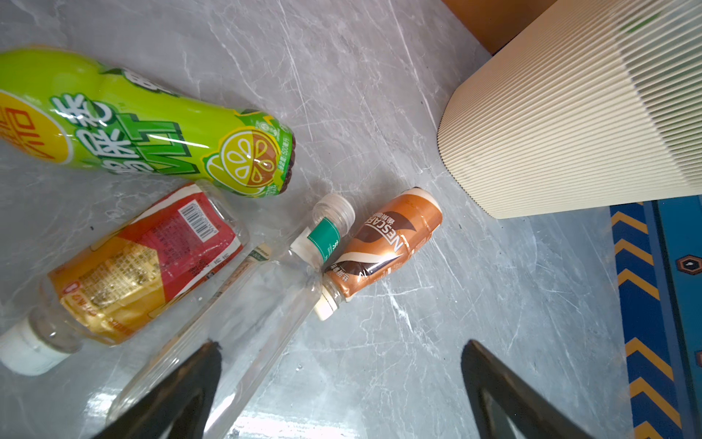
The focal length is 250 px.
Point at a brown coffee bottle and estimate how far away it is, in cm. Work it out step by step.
Pixel: (383, 247)
Endpoints: (356, 233), (389, 274)
Size in pixels = sqrt((389 - 356)**2 + (274 - 233)**2) = 53 px
Actual size ~ 4.9 cm
Distance from the camera = focal length * actual size / size in pixels = 250 * 4.9 / 53 = 23.1 cm
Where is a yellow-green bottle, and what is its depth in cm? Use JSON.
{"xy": [145, 137], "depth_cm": 15.7}
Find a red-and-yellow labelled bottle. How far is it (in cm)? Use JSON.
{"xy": [145, 262], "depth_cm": 14.6}
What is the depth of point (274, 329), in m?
0.169
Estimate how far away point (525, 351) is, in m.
0.391
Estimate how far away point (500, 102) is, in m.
0.301
